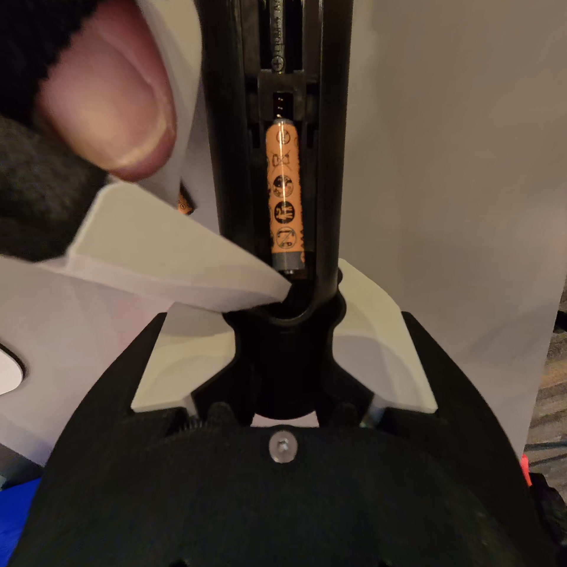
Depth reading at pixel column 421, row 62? Approximately 13.7 centimetres
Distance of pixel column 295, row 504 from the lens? Approximately 4.2 centimetres
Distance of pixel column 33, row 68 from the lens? Approximately 3.2 centimetres
